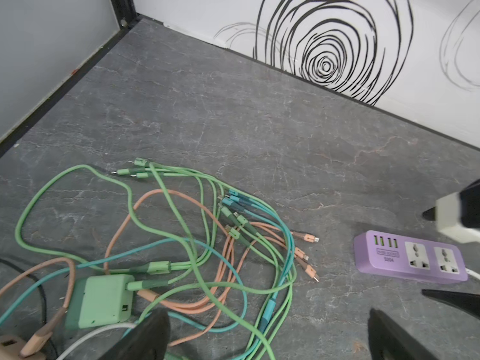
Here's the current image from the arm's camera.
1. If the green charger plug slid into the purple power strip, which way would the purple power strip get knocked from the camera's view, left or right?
right
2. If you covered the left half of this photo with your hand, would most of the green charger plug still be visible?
no
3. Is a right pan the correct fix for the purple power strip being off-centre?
yes
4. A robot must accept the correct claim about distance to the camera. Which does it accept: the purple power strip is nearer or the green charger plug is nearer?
the green charger plug is nearer
